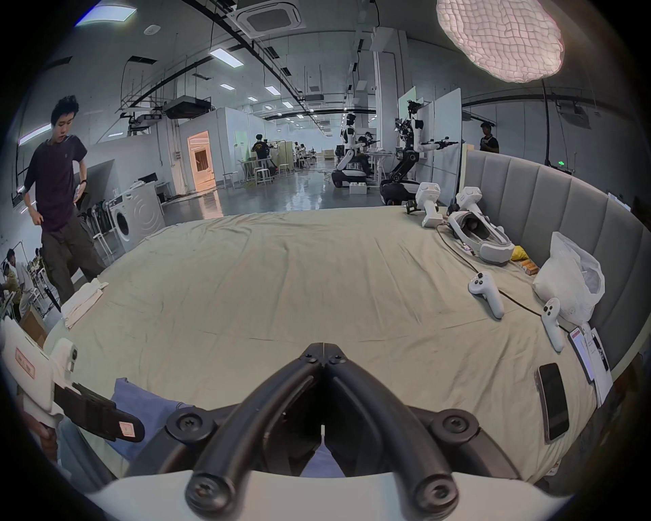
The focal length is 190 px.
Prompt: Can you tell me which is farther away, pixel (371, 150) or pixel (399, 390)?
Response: pixel (371, 150)

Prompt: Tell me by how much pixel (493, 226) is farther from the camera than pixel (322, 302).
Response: approximately 6.4 inches

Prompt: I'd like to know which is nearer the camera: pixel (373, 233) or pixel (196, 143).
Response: pixel (373, 233)

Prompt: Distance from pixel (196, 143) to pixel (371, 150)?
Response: approximately 248.9 inches

